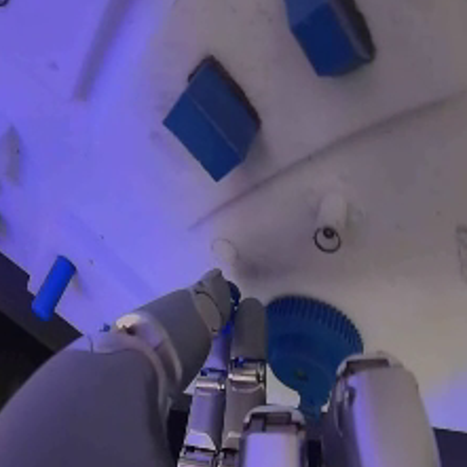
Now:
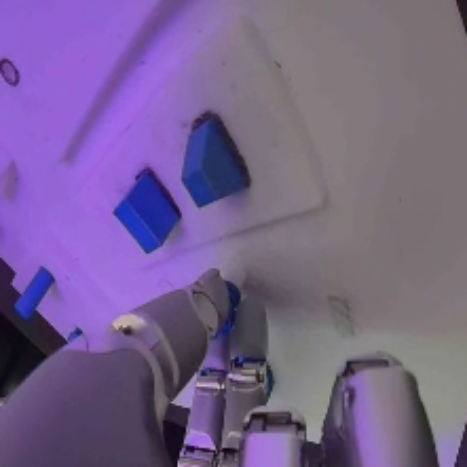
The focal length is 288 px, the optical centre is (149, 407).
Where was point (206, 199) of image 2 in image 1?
[331, 60]
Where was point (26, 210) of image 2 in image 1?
[34, 189]
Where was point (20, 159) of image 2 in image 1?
[20, 119]
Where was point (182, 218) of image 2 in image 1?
[262, 128]
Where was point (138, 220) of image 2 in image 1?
[208, 122]
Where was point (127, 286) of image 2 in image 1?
[170, 257]
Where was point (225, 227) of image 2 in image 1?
[325, 134]
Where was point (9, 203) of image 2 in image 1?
[14, 188]
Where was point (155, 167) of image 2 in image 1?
[220, 54]
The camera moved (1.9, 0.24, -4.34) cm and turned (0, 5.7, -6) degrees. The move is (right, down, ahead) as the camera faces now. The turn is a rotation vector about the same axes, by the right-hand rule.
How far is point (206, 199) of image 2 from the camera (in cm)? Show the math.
Same point in image 1: (331, 60)
Lens distortion: too large to triangulate
Depth by eye ≈ 7.9 cm
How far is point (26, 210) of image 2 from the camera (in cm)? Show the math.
Same point in image 1: (34, 189)
Lens distortion: too large to triangulate
Depth by eye ≈ 19.4 cm
